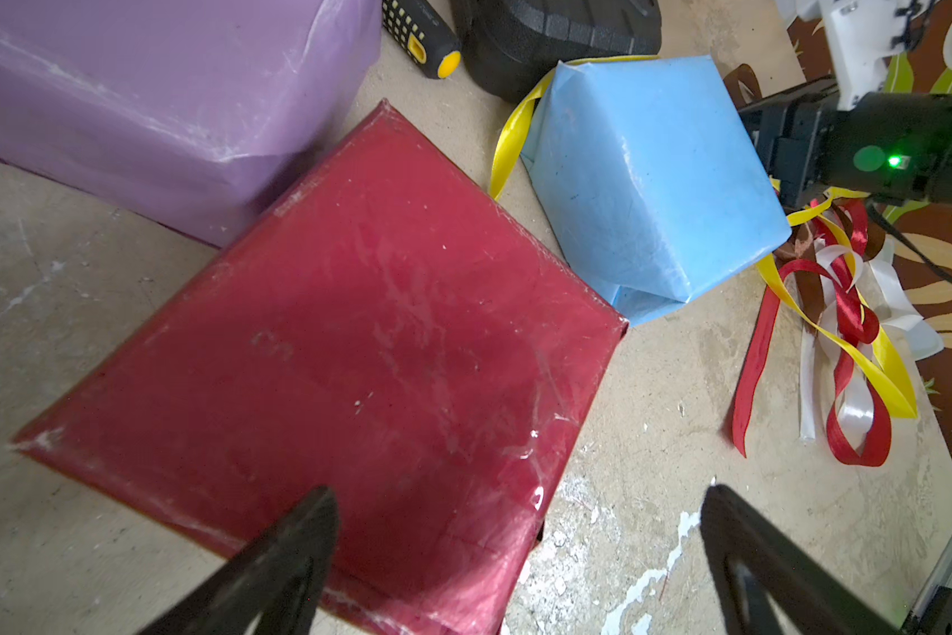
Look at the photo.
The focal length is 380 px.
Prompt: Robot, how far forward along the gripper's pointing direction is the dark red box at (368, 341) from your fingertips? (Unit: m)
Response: Approximately 0.039 m.

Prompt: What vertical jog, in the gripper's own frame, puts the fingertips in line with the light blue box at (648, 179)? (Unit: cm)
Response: Move 5.0 cm up.

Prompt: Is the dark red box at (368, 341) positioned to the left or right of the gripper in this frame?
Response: Left, no doubt.

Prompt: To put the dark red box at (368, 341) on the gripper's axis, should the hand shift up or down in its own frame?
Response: Go up.

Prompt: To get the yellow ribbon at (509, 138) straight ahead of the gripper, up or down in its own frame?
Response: The gripper should go up.

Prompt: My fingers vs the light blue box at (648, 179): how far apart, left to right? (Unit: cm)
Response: My estimate is 6.5 cm to the right.

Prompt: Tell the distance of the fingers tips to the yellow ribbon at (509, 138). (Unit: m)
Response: Around 0.198 m, I'd say.

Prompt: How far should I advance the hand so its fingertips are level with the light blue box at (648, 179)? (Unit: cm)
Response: About 14.1 cm, forward only.

